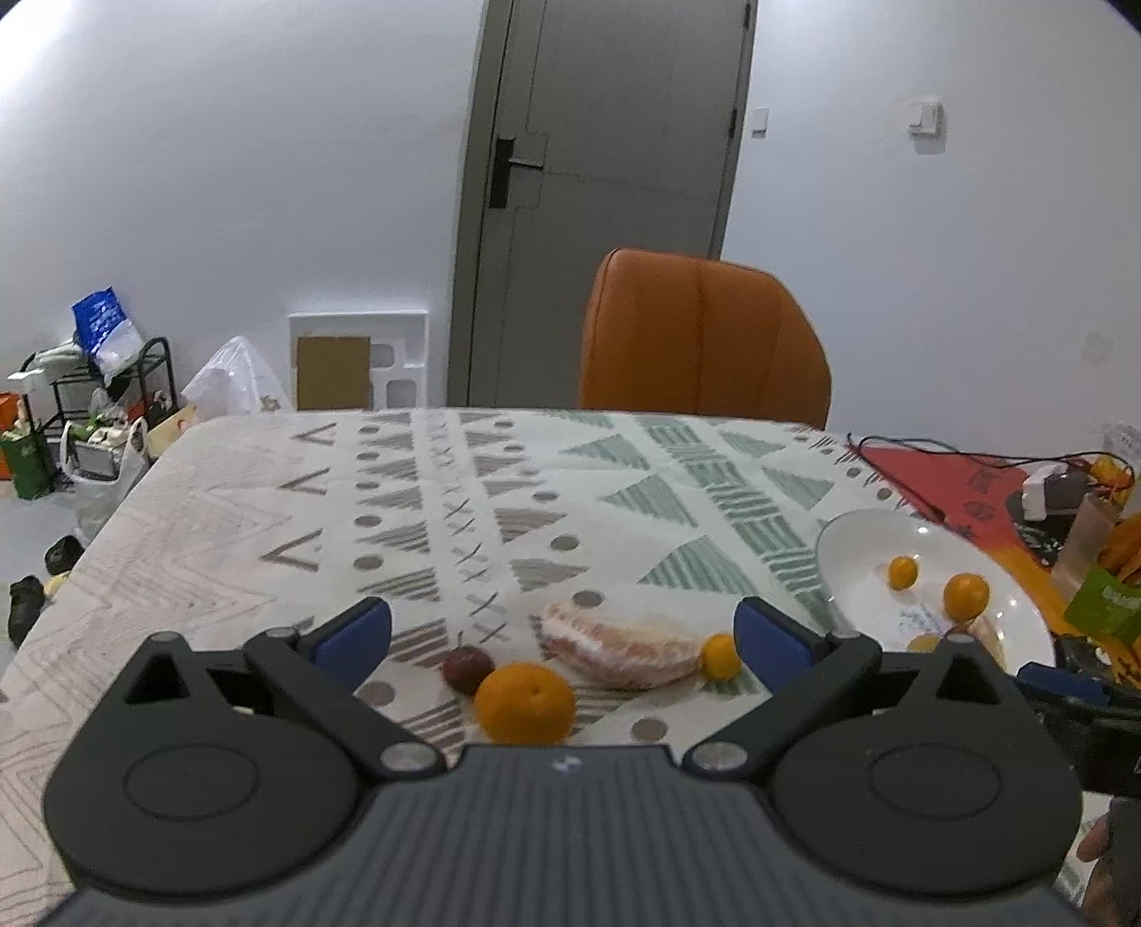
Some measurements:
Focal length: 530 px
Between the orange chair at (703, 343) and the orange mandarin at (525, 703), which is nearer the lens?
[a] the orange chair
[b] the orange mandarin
[b] the orange mandarin
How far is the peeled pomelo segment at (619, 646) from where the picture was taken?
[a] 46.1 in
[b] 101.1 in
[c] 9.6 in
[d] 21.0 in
[c] 9.6 in
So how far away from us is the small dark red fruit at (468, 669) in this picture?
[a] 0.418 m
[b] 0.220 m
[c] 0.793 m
[b] 0.220 m
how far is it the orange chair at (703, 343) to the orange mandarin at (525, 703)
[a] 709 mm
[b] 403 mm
[a] 709 mm
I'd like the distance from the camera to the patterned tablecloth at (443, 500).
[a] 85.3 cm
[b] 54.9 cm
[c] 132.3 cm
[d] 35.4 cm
[d] 35.4 cm
